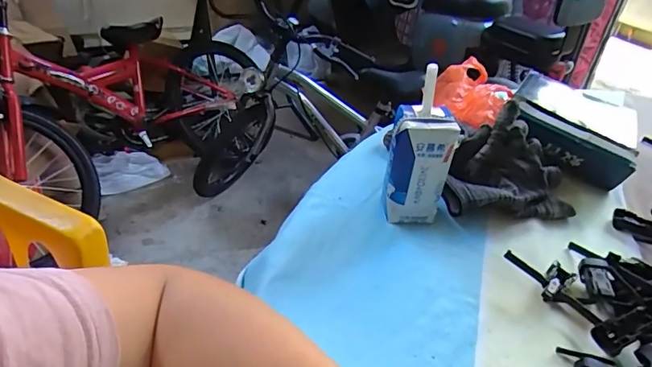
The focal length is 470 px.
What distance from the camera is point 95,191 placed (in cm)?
156.0

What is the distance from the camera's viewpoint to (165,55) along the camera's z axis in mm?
1822

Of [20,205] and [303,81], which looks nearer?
[20,205]

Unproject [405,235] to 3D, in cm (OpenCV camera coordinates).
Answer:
(7.2, 4.7, 42.5)

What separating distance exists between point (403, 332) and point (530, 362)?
0.290 feet

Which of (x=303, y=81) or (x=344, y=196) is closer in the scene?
(x=344, y=196)

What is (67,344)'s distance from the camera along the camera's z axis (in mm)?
218

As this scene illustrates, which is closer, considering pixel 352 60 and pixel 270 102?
pixel 352 60

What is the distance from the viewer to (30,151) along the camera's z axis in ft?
4.86

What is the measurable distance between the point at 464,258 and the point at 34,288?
1.046 feet

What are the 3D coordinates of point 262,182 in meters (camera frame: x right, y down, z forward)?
(-0.271, -0.005, 1.996)

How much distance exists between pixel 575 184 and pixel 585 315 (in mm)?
216

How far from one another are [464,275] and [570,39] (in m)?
1.66

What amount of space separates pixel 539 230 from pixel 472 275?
10.6 centimetres

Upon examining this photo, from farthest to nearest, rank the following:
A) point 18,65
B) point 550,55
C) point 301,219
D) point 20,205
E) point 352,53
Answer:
point 550,55, point 18,65, point 352,53, point 20,205, point 301,219

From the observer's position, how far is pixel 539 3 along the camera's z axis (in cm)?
254.1

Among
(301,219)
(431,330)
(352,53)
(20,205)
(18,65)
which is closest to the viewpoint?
(431,330)

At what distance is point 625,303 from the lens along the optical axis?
366 mm

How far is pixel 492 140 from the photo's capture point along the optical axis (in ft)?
1.52

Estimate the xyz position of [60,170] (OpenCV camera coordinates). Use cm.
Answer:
(-84.3, -4.2, 149.8)

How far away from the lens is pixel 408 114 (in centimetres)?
39.5

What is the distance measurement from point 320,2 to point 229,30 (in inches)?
22.36

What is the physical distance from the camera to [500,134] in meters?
0.46
